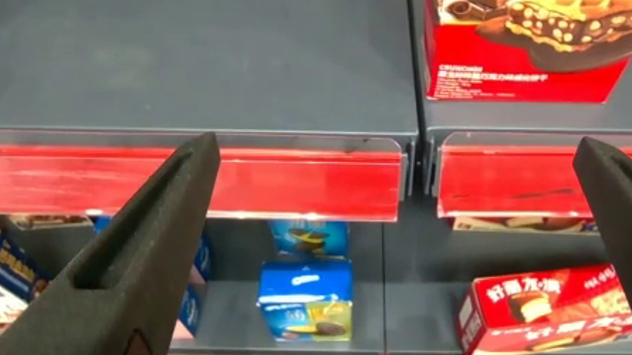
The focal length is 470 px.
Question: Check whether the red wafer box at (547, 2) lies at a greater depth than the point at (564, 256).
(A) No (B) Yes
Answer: (A)

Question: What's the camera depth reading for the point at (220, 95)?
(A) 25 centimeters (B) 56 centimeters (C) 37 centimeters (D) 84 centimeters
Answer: (A)

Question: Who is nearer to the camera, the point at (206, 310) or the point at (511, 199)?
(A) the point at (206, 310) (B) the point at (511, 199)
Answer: (B)

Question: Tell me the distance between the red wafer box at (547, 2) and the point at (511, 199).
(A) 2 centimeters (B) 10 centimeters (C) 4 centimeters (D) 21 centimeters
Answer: (B)

